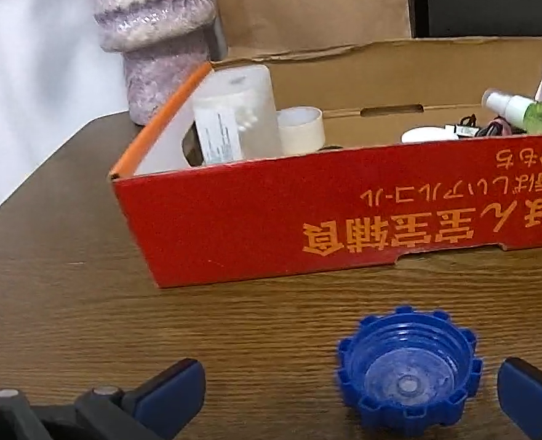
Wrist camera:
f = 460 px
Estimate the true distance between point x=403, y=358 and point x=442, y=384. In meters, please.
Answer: 0.019 meters
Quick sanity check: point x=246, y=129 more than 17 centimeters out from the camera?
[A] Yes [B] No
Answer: [A]
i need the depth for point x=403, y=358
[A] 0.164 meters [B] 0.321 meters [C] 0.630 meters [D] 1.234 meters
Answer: [A]
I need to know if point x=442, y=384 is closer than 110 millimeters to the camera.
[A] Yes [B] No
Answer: [B]
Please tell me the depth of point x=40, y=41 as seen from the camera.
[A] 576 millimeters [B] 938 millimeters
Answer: [A]
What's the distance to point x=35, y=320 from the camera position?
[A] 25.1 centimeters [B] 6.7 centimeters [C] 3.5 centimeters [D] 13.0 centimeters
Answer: [A]
